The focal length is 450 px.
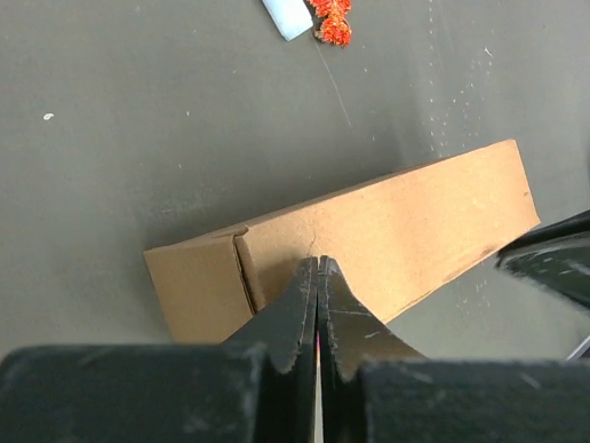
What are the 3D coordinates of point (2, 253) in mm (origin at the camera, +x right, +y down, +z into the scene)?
(-116, 13, 181)

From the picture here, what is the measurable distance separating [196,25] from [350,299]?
0.625 feet

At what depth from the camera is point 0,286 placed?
180 millimetres

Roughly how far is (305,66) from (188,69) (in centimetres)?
7.9

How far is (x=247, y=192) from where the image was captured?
246 millimetres

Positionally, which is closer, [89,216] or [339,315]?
[339,315]

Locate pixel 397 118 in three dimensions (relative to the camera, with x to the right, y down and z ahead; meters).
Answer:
(0.075, -0.075, 0.322)

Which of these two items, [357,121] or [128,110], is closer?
[128,110]

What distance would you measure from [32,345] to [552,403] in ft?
0.69

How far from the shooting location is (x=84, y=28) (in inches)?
8.02

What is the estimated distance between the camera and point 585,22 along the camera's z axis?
0.55 m

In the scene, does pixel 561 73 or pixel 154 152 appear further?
pixel 561 73

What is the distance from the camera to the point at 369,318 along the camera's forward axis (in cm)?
9.3

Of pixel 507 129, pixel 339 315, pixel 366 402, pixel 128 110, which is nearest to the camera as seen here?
pixel 366 402

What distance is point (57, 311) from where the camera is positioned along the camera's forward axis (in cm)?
19.0

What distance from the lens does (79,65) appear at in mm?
202

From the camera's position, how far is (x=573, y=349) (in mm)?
452

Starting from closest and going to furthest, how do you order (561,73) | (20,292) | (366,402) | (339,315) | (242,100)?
(366,402), (339,315), (20,292), (242,100), (561,73)

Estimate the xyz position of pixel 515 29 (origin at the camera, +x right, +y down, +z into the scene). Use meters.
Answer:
(0.223, -0.195, 0.435)

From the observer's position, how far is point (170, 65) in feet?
0.74

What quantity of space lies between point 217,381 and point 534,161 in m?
0.48

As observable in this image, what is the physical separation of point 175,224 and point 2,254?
71mm

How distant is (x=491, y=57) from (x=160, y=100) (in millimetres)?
323
